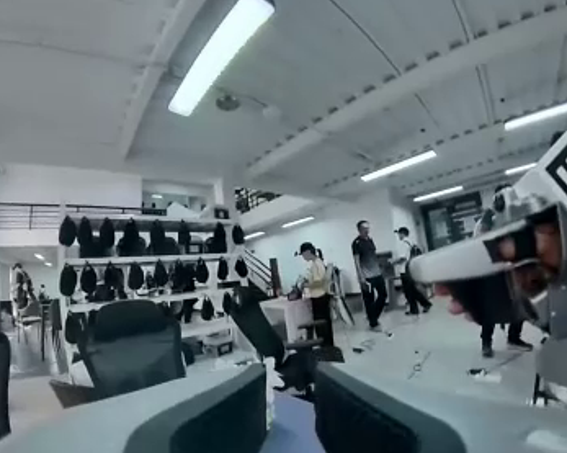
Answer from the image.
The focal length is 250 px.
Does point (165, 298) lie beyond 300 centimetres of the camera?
No.
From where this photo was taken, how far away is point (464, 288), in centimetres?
About 17.7 centimetres from the camera.
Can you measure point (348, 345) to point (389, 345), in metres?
Best guess: 0.560 metres.
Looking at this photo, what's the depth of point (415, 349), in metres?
Estimated at 2.584 metres.
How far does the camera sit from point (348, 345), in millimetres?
Somewhere near 3112 millimetres.
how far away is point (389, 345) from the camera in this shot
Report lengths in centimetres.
Close to 286.4 centimetres.
